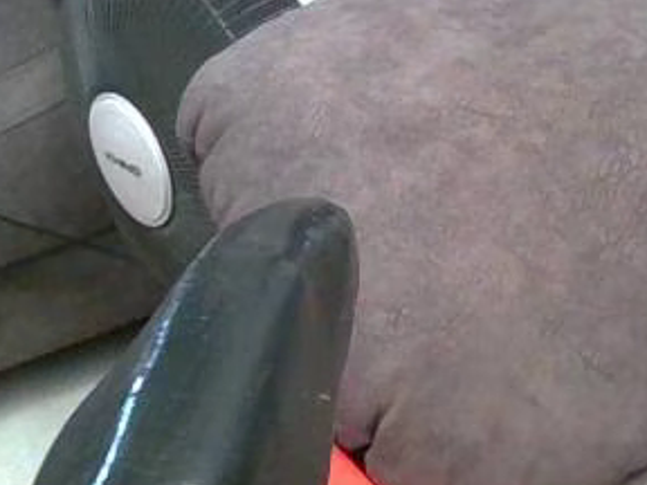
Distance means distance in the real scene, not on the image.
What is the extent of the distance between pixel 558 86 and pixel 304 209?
1.007 ft

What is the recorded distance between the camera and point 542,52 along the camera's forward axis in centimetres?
38.6

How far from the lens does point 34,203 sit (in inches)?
34.40

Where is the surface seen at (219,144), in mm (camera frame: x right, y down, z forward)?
(-46, -44, 418)

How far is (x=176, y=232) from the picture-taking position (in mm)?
690

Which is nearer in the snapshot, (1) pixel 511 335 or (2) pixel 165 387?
(2) pixel 165 387

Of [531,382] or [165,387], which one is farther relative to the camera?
[531,382]

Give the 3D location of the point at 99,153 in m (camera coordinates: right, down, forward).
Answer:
(-0.168, -0.068, 0.720)

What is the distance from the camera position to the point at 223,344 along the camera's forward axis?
0.068 meters

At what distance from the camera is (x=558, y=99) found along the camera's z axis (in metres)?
0.371

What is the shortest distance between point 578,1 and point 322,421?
0.371 metres

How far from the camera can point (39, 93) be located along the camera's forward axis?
842mm

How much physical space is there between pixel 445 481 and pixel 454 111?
0.481 ft

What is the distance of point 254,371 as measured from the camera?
0.066 meters

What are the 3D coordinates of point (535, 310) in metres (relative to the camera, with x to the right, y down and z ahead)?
(0.080, 0.025, 0.337)

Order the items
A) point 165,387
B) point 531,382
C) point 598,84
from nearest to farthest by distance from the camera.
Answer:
point 165,387 → point 531,382 → point 598,84

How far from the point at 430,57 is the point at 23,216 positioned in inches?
23.04

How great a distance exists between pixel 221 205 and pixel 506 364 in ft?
0.495

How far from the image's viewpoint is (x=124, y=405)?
6.4cm

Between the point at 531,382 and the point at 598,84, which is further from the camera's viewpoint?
the point at 598,84

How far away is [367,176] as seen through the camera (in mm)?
358

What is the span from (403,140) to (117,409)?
306 mm

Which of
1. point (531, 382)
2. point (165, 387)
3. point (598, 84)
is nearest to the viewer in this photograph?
point (165, 387)
